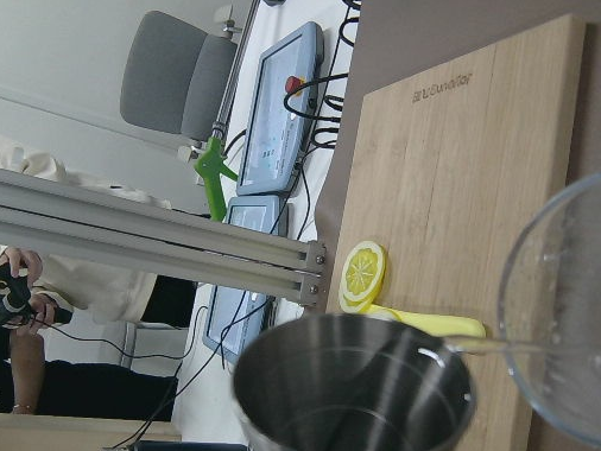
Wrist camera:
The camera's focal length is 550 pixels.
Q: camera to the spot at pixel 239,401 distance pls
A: It's 187 mm away.
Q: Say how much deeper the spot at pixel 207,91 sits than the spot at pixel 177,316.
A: Just about 599 mm.
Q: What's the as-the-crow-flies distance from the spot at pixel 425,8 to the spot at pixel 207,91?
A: Looks like 1734 mm.
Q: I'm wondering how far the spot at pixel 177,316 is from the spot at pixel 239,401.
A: They're about 1449 mm apart.
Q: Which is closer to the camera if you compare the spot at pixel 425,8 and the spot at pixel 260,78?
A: That would be the spot at pixel 425,8.
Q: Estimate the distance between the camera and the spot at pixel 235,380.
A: The depth is 192 mm.
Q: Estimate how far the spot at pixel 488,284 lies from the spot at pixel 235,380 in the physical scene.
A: They're about 242 mm apart.
